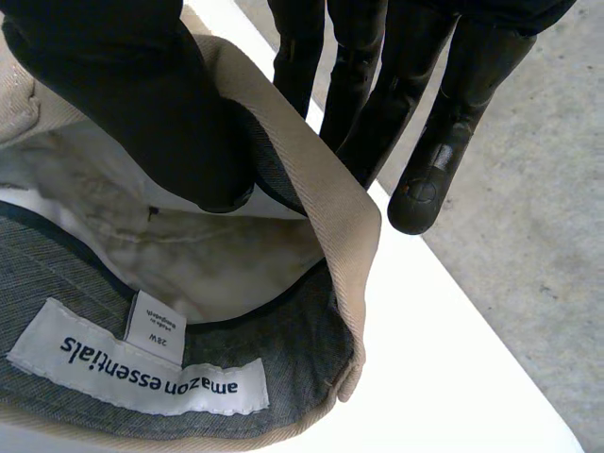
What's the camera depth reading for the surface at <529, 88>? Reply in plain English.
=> I'd say 22.1 inches.
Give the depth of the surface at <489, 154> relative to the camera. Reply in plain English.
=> I'd say 23.7 inches.
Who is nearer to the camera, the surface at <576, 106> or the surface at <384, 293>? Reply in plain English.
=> The surface at <384, 293>, it seems.
